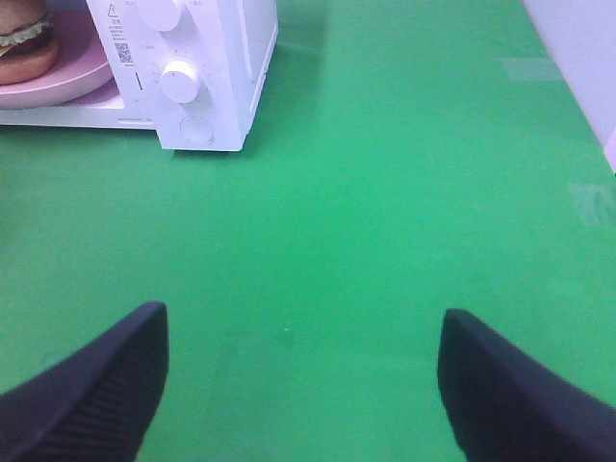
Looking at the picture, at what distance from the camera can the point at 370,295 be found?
1.355 feet

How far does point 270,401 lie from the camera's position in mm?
357

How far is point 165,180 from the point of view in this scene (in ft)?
1.700

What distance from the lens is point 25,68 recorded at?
0.493 meters

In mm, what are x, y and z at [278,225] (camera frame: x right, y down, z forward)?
(-29, 12, 470)

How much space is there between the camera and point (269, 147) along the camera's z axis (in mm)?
549

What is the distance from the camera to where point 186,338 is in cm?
39.3

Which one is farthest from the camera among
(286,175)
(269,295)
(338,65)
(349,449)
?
(338,65)

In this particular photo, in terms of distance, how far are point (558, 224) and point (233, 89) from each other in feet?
1.112

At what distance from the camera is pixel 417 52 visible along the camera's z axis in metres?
0.672

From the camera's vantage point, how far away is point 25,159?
550 millimetres

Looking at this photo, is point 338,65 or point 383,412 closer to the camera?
point 383,412

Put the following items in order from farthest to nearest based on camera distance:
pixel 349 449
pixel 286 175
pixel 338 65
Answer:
pixel 338 65, pixel 286 175, pixel 349 449

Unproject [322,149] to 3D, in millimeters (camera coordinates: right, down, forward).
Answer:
(16, -73, 544)

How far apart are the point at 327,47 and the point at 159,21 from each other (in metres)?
0.331

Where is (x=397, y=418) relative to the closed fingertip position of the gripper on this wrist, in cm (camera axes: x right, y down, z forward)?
(6.3, 11.4, 22.5)

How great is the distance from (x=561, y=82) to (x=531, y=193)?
213 mm

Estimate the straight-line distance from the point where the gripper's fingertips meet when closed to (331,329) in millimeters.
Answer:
280

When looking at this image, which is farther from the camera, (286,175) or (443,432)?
(286,175)

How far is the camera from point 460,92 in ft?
1.988

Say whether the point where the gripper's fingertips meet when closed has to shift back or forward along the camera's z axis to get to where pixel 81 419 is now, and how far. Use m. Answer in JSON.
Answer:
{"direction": "back", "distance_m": 0.045}

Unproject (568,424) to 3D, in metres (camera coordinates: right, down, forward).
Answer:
(0.042, 0.034, 0.079)

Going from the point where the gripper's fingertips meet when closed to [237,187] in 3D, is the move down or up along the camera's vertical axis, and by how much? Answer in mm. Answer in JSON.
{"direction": "up", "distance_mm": 59}

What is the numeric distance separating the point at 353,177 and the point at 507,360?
1.373 ft

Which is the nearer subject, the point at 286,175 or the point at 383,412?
the point at 383,412

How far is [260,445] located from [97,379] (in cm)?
28.8

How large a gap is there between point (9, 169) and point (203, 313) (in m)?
0.307
